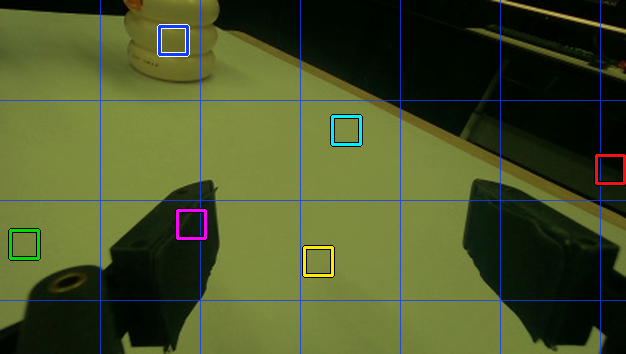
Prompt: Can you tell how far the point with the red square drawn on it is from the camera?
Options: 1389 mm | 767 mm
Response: 1389 mm

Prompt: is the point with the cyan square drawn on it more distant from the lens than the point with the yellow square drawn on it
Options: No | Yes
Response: Yes

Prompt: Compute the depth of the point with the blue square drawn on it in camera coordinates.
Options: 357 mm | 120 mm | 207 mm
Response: 357 mm

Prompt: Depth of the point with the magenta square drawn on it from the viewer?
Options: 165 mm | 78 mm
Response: 78 mm

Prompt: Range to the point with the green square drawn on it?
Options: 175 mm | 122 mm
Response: 175 mm

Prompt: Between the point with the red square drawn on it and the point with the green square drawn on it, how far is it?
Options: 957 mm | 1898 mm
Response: 1898 mm

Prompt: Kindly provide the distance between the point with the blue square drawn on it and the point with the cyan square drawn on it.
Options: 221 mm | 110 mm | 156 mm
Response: 221 mm

